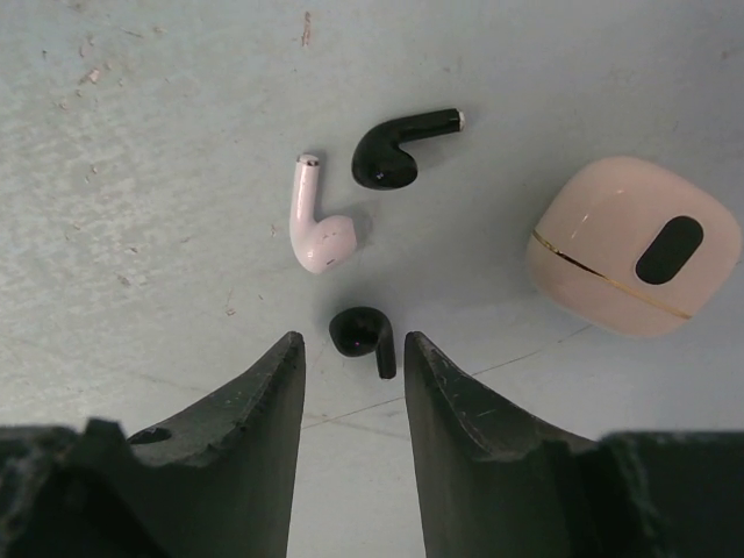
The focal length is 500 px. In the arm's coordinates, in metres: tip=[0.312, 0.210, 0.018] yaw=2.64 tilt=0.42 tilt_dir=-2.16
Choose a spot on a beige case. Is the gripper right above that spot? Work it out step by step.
Beige case: at (628, 215)
Where the gripper would land: (351, 330)
Error right in the image ≈ 0.070 m
Error up in the image ≈ 0.041 m
Image right, in the arm's axes = (cos(yaw), sin(yaw)) = (cos(2.64), sin(2.64)) = (-0.877, 0.481)
Image up, in the arm's axes = (-sin(yaw), cos(yaw)) = (-0.481, -0.877)
Move = error right × image right + error up × image up = 0.070 × (-0.877, 0.481) + 0.041 × (-0.481, -0.877) = (-0.081, -0.002) m
Target = tip + move = (0.312, 0.210) + (-0.081, -0.002) = (0.231, 0.208) m
Distance to move = √((-0.081)² + (-0.002)²) = 0.081 m
Lined up (within 0.02 m)? 0.081 ≥ 0.02, so no
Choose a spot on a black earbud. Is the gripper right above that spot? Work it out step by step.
Black earbud: at (385, 169)
Where the gripper would land: (351, 330)
Error right in the image ≈ 0.009 m
Error up in the image ≈ 0.052 m
Image right, in the arm's axes = (cos(yaw), sin(yaw)) = (cos(2.64), sin(2.64)) = (-0.877, 0.481)
Image up, in the arm's axes = (-sin(yaw), cos(yaw)) = (-0.481, -0.877)
Move = error right × image right + error up × image up = 0.009 × (-0.877, 0.481) + 0.052 × (-0.481, -0.877) = (-0.033, -0.041) m
Target = tip + move = (0.312, 0.210) + (-0.033, -0.041) = (0.279, 0.169) m
Distance to move = √((-0.033)² + (-0.041)²) = 0.053 m
Lined up (within 0.02 m)? 0.053 ≥ 0.02, so no
